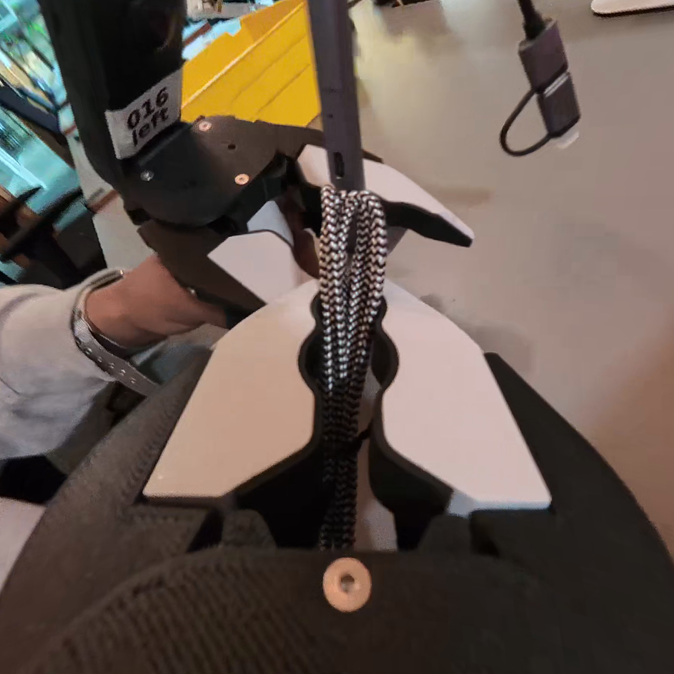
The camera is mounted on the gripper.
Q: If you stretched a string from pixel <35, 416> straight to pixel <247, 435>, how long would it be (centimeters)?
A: ~29.7 cm.
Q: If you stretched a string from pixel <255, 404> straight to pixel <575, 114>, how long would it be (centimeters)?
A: ~18.6 cm.
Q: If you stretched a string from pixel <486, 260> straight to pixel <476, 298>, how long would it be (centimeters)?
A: ~2.7 cm.
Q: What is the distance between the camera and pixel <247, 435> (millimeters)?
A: ~77 mm.
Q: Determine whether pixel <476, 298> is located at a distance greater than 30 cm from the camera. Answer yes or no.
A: No.
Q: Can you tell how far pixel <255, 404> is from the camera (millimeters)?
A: ~83 mm.
